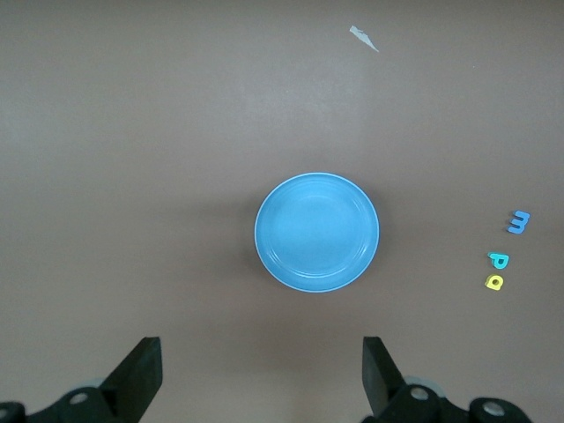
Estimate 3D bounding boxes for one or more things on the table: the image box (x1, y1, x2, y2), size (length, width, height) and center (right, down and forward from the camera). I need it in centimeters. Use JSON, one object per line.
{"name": "blue plate", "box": [255, 173, 379, 293], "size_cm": [19.2, 18.9, 2.0], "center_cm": [5.6, 3.5, 55.5]}

